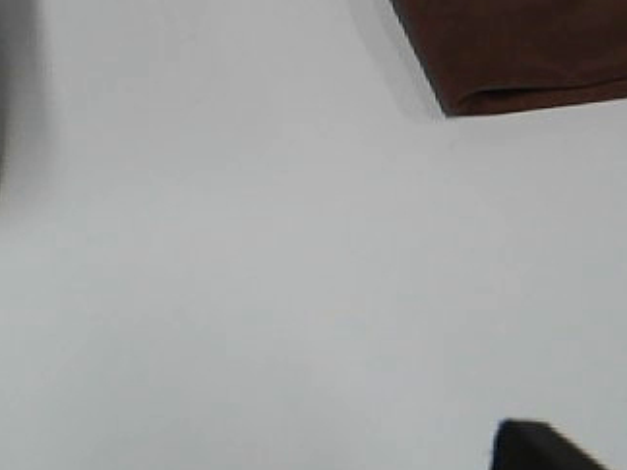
### When you look at this picture and think about how far things are from the camera, which would you say is nearer, point 355,211 or point 606,16?
point 355,211

### Can you estimate how far point 310,418 is from the towel at 552,20? (in centimetres) Roughly is fine.
31 centimeters

### distance camera point 328,389
(in centimetres) Roughly is fine.
42 centimeters

### I want the depth gap: how far behind point 310,418 is point 8,88? (in centimetres) Roughly is fine.
13 centimeters

